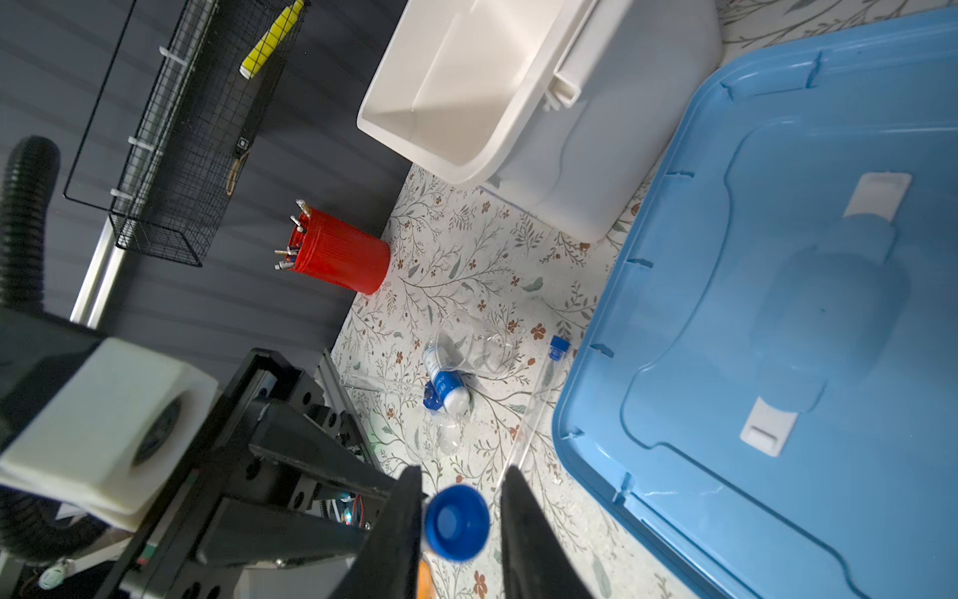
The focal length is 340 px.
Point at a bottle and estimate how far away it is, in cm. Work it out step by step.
Location: (447, 381)
Edges: (428, 345), (464, 414)
Size in the image = √((464 - 428)² + (414 - 345)²) = 78 px
Real size ≈ 9.4 cm
Distance from the camera = focal length · real size / size in the image = 340 · 9.4 / 78 = 41.0 cm
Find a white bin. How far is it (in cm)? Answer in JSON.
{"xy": [530, 98], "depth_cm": 18.6}
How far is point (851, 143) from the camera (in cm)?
20.6
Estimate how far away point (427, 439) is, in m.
0.423
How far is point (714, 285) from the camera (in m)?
0.238
